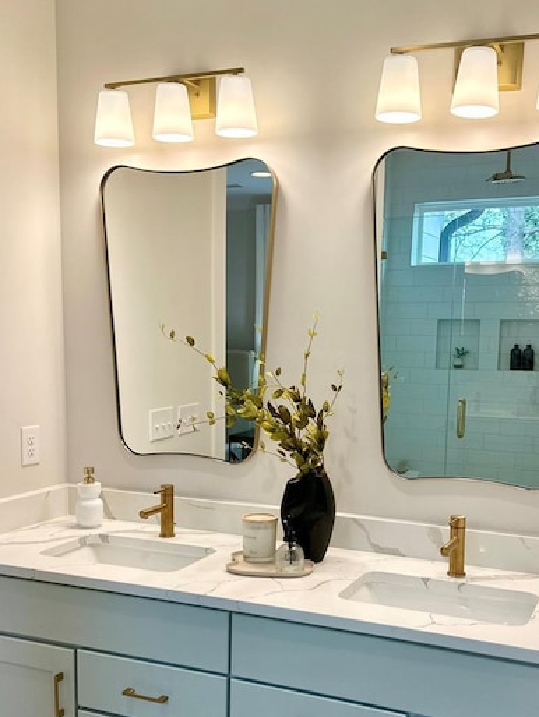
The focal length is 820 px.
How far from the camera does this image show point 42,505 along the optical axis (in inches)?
100

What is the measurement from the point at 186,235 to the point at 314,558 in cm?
102

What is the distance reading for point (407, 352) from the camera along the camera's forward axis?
2.15 meters

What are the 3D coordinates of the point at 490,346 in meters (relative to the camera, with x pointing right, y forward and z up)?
(0.55, 2.05, 0.03)

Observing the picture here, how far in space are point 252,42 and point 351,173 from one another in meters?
0.48

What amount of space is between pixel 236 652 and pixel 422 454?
0.71 m

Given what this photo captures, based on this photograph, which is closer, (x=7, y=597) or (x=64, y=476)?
(x=7, y=597)

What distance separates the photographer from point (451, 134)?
6.92 ft

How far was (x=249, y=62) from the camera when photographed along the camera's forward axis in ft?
7.79

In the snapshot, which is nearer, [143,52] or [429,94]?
[429,94]

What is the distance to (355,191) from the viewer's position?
223cm

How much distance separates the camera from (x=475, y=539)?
207 cm

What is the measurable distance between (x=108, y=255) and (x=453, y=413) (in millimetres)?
1166

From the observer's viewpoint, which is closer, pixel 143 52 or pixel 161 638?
pixel 161 638

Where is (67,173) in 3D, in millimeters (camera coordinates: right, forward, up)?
(-621, 2651, 565)

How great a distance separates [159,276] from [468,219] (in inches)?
36.8

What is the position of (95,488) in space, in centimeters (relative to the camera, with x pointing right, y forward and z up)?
(-53, 250, -40)

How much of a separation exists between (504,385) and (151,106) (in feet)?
4.30

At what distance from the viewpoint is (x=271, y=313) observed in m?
2.36

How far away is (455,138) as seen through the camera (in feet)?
6.90

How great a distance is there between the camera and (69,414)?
267 centimetres
